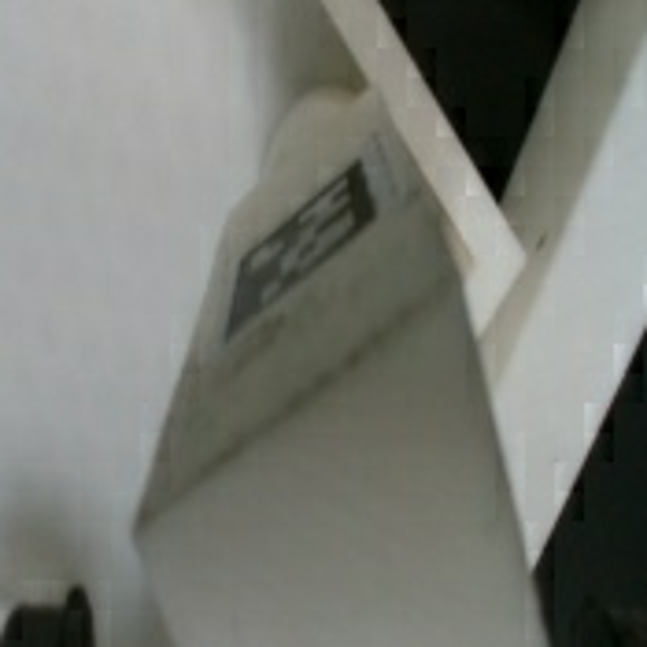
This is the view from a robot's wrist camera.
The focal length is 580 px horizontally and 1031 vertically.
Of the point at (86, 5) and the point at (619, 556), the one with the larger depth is the point at (619, 556).
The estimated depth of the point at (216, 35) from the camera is 12.5 centimeters.
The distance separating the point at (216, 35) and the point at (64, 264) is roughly 4.7 centimeters.
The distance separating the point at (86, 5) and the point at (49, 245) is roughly 3.2 centimeters.
